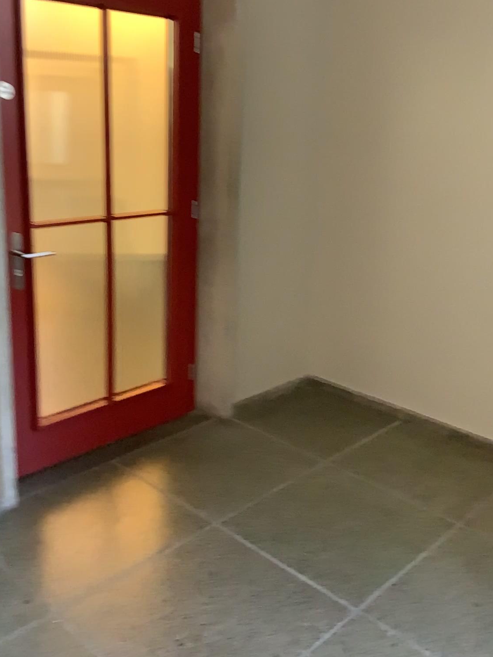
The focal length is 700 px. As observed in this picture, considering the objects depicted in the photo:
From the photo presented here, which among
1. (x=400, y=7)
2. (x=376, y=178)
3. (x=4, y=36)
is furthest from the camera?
(x=376, y=178)

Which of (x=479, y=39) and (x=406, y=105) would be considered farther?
(x=406, y=105)

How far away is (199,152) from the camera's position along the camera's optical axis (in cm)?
336

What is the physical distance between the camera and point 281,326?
398cm

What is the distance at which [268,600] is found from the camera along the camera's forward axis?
242cm

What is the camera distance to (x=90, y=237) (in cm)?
307

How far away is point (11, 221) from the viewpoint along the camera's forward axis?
275 cm

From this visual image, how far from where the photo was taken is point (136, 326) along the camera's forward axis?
3.40m

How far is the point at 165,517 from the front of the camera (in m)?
2.84

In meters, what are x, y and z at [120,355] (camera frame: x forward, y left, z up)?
(3.37, 0.61, -0.13)

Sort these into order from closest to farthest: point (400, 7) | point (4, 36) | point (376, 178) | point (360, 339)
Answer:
point (4, 36) → point (400, 7) → point (376, 178) → point (360, 339)

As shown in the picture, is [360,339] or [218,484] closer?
[218,484]

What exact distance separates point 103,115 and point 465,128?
1674 millimetres

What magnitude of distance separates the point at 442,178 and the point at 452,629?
79.9 inches

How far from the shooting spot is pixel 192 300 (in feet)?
11.7

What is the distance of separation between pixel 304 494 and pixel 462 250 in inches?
54.8

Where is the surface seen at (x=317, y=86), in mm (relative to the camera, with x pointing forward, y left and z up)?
(3691, -383, 1303)

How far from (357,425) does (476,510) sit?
0.87 meters

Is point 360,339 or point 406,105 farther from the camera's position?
point 360,339

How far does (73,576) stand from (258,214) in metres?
1.96

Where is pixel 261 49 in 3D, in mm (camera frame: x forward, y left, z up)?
(3343, -74, 1361)

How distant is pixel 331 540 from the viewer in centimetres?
274

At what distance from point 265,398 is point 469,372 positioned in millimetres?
1120
